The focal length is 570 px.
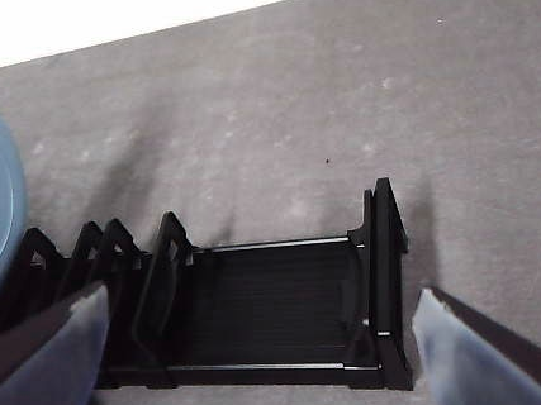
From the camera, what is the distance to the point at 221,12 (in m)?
0.74

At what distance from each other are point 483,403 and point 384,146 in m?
0.42

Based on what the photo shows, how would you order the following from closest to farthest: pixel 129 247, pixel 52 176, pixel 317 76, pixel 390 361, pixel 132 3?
pixel 390 361 < pixel 129 247 < pixel 317 76 < pixel 52 176 < pixel 132 3

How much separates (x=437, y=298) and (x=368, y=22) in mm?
561

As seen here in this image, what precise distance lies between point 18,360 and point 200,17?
0.72 m

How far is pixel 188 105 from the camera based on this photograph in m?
0.65

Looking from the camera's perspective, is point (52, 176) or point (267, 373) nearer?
point (267, 373)

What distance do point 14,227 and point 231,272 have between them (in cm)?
17.9

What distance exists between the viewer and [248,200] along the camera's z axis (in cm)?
52.7

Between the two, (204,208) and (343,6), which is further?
(343,6)

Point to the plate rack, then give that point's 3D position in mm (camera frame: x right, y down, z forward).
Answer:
[266, 317], at (-3, 88, 440)

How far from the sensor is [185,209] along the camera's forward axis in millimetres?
547

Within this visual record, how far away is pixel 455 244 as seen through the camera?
0.43 m

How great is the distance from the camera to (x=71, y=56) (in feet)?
2.64

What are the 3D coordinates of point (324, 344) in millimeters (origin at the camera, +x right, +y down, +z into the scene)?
(39, 101, 409)

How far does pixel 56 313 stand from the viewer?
10.8 centimetres

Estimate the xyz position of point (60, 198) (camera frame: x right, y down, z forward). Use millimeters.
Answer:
(-228, -5, 619)

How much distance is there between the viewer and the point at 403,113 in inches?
20.85
